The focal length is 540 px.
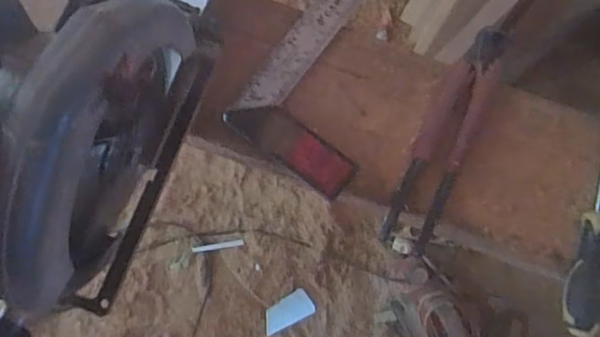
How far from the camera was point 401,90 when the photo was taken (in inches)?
19.85

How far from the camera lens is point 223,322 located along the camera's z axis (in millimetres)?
1154

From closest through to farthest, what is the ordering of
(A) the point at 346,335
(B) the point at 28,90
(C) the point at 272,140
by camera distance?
1. (B) the point at 28,90
2. (C) the point at 272,140
3. (A) the point at 346,335

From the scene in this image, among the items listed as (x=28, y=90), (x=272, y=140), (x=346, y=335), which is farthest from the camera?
(x=346, y=335)

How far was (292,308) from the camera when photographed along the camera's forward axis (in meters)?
1.166

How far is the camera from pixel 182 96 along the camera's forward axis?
1.398ft

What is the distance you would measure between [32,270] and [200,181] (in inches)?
36.77

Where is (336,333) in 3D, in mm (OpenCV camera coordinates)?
(77, 353, 1157)

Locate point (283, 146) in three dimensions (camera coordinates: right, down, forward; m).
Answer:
(-0.015, -0.020, 0.477)

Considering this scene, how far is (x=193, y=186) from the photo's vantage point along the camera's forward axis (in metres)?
1.207

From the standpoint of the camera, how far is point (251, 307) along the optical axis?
116.5 centimetres

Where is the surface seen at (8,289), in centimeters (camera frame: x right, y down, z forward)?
(-15.5, 6.4, 28.2)

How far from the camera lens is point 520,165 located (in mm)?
494

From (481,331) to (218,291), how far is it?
0.564 metres

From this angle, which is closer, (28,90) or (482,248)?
(28,90)

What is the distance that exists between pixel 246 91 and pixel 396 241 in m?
0.767

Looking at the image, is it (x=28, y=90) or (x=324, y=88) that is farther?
(x=324, y=88)

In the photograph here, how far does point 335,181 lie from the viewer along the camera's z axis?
1.558 feet

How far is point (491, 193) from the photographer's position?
1.600ft

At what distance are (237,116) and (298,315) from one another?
0.774m

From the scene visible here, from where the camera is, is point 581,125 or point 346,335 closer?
point 581,125

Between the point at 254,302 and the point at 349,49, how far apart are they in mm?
786

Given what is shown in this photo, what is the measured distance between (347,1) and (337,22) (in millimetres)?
23
